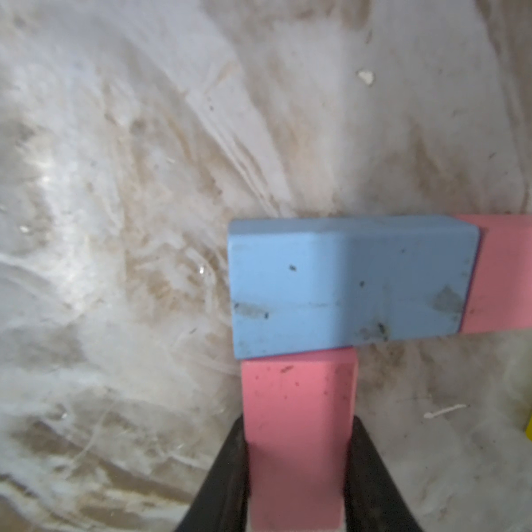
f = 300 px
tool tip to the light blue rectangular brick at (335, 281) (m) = 0.05
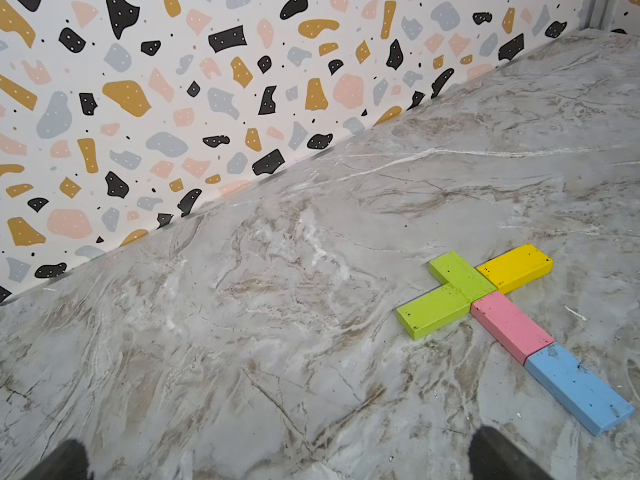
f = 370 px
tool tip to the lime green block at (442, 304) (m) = 0.30
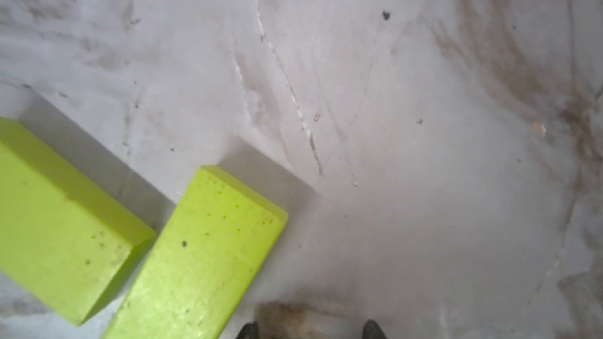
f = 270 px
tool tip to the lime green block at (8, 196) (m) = 0.10
